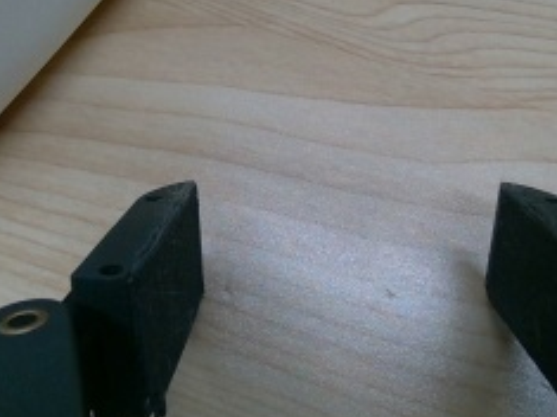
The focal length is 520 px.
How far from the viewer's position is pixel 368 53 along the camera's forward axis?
5.38 inches

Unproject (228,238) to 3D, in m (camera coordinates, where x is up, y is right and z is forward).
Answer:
(-0.006, -0.011, 0.112)

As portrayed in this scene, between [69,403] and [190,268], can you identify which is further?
[190,268]

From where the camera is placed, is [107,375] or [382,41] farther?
[382,41]

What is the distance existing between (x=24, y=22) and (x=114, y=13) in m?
0.037

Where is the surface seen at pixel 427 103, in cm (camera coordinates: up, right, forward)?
(2.7, 3.8, 12.8)

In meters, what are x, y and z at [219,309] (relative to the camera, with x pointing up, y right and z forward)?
(-0.020, -0.012, 0.105)

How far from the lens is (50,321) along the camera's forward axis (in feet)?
0.210

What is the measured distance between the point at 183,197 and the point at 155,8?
8.4 cm

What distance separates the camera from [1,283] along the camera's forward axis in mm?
110

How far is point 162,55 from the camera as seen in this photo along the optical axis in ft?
0.456

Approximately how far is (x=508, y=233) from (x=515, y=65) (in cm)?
6.9

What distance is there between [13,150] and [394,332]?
9.8cm

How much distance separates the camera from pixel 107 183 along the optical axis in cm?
12.0

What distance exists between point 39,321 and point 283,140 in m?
0.073

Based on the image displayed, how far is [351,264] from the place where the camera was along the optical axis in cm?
10.8

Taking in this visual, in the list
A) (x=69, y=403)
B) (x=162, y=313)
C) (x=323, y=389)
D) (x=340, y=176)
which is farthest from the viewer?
(x=340, y=176)

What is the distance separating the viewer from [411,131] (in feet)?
0.406

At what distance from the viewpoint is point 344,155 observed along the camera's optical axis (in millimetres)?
121

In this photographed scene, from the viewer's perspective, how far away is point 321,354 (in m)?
0.100

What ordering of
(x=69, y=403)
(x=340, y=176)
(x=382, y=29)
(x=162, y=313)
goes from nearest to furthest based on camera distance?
(x=69, y=403) → (x=162, y=313) → (x=340, y=176) → (x=382, y=29)
